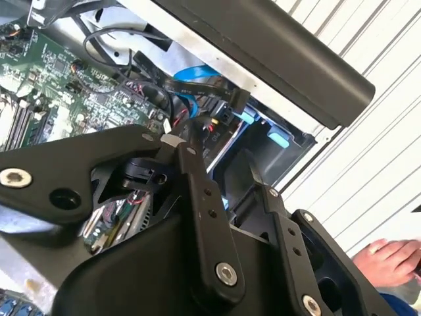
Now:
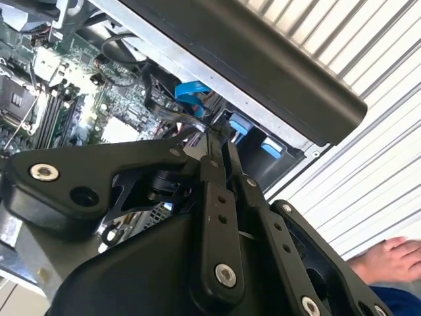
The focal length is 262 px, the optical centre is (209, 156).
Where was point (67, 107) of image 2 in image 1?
[38, 119]
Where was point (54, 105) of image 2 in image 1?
[22, 118]
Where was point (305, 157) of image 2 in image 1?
[316, 142]
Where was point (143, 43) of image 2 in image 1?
[130, 38]
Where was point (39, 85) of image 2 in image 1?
[4, 96]
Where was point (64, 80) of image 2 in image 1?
[34, 90]
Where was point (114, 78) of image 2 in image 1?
[92, 85]
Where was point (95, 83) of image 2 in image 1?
[71, 91]
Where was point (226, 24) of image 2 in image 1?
out of view
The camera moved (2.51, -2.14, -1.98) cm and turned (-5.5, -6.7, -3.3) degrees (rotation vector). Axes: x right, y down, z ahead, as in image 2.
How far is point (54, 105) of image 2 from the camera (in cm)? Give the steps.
Match in image 1: (22, 118)
Lens distortion: small
Without the rotation = (22, 118) rotated by (5.5, 6.7, 3.3) degrees = (65, 86)
Shift in y = 86 - 105 = -19 px
Pixels from centre = 86 - 156 = -70 px
Depth = (focal length * move down - pixels from centre * move ahead) / shift = (262 * (-2.14) - (-70) * (-1.98)) / (-19) = (-560.68 - 138.6) / (-19) = -699.28 / (-19) = 36.8 cm
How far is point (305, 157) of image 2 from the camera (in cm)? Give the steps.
Match in image 1: (316, 142)
Lens distortion: small
Without the rotation = (316, 142) rotated by (5.5, 6.7, 3.3) degrees = (356, 123)
Shift in x = 356 - 305 = 51 px
Pixels from centre = 356 - 209 = 147 px
Depth = (focal length * move right - pixels from centre * move ahead) / shift = (262 * 2.51 - 147 * (-1.98)) / 51 = (657.62 - (-291.06)) / 51 = 948.68 / 51 = 18.6 cm
